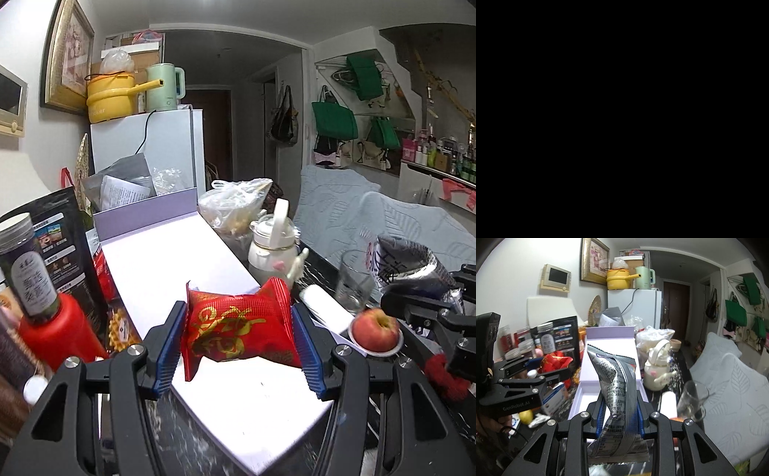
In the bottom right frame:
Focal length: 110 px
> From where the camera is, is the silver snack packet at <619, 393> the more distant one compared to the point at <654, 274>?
nope
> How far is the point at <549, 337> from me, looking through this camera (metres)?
Depth: 0.316 metres.
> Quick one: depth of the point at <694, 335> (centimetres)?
Maybe 272.3 centimetres.
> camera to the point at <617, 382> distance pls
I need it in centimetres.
Around 9.4 centimetres.
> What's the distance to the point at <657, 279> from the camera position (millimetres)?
The depth is 2758 millimetres.
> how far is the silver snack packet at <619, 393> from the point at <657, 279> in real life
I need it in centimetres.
Just about 398.0 centimetres.
